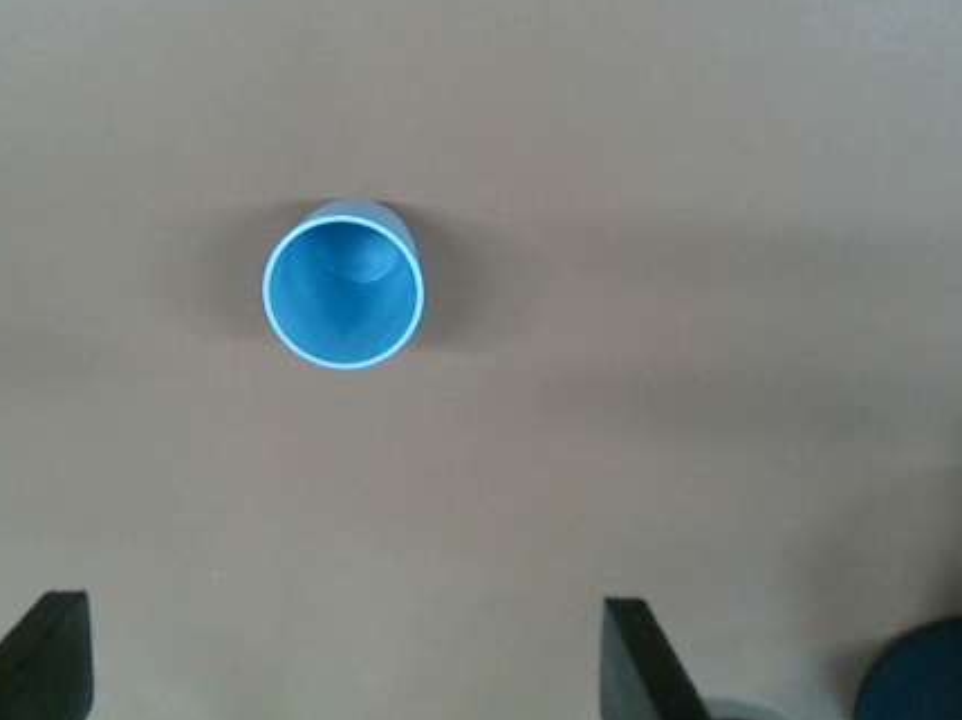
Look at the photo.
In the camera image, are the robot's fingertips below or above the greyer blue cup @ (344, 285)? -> below
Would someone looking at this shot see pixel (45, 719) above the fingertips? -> no
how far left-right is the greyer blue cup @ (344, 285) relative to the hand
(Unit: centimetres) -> left: 2.6
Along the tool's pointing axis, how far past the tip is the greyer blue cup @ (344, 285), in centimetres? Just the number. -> 36.3
